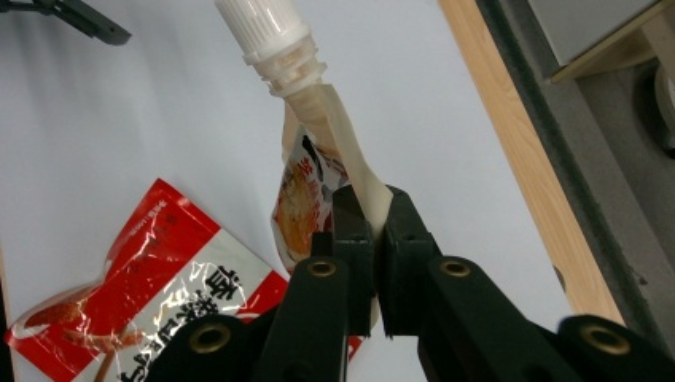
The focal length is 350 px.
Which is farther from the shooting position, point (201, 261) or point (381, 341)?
point (381, 341)

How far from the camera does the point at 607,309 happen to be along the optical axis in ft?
1.383

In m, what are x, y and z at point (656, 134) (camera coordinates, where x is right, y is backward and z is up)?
(1.351, -1.450, 0.236)

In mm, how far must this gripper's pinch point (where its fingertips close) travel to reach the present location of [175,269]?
222

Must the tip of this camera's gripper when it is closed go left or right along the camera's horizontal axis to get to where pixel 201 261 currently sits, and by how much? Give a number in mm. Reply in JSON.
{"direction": "left", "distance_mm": 121}

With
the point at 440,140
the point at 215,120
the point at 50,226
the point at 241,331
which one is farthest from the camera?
the point at 440,140

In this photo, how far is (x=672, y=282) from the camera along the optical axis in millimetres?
1246

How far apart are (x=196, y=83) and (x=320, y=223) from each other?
0.882 ft

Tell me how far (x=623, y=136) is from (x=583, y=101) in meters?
0.217

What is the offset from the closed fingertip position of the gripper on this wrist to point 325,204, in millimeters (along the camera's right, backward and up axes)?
(-13, -18, 1)

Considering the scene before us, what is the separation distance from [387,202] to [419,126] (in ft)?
1.064

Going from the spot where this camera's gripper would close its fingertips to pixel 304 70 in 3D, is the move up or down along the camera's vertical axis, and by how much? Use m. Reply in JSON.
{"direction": "up", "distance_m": 0.037}

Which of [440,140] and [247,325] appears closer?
[247,325]

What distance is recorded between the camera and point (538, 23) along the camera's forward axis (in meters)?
1.347

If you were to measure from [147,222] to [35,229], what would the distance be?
85 mm

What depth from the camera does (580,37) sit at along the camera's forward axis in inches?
48.69

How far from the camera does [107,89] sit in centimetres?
31.6

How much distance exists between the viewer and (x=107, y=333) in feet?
0.815

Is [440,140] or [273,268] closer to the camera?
[273,268]

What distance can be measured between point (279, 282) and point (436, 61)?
12.86 inches

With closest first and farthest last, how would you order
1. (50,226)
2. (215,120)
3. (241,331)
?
(241,331) < (50,226) < (215,120)

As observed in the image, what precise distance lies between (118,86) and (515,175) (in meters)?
0.453

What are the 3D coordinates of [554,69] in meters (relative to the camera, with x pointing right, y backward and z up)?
(0.857, -1.350, 0.477)

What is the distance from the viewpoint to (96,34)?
238mm

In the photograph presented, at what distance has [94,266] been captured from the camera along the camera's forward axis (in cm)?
27.4

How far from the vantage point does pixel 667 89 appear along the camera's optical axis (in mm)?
1377

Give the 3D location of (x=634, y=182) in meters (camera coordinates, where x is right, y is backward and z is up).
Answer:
(1.160, -1.337, 0.032)
